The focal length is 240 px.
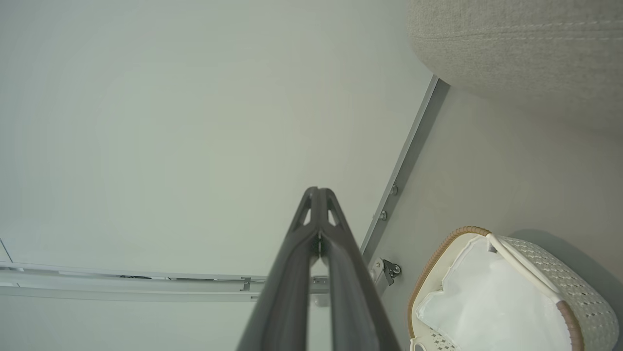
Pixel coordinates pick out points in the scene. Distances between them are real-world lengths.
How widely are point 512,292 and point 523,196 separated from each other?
0.176 m

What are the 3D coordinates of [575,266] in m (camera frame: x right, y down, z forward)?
(0.404, 0.140, 0.344)

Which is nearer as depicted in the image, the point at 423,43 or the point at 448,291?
the point at 423,43

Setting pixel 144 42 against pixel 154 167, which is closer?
pixel 144 42

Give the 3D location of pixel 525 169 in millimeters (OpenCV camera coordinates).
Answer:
(401, -11, 435)

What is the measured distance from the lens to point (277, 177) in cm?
69.1

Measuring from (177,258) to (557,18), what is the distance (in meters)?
0.953

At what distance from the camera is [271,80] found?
1.846ft

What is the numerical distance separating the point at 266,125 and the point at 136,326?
26.47 inches

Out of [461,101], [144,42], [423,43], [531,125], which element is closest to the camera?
[423,43]

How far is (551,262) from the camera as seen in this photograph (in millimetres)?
317

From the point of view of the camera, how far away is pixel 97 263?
0.748m

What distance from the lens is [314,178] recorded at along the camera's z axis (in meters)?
0.709

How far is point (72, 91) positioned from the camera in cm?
50.2

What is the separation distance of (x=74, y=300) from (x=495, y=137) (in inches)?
46.15

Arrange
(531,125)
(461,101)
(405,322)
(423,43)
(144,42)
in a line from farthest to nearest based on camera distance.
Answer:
(405,322), (461,101), (144,42), (531,125), (423,43)

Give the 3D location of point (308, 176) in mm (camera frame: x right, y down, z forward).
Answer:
(-8, 4, 703)

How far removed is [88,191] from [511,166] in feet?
3.320

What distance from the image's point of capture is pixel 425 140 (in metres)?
0.721

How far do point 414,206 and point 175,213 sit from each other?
718 millimetres

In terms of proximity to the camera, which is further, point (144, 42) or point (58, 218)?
point (58, 218)

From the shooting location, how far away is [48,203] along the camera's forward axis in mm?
619

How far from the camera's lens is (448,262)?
44.2 centimetres
